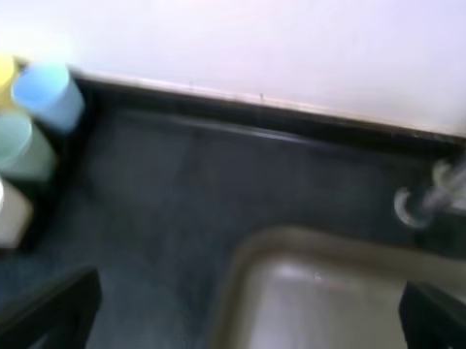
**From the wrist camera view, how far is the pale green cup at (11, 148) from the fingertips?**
Around 17.5 inches

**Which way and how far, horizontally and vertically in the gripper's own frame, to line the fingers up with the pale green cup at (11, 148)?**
Left: 12.4 inches, down: 3.3 inches

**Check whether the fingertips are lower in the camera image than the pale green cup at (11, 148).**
Yes

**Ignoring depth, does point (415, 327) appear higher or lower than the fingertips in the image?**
Lower

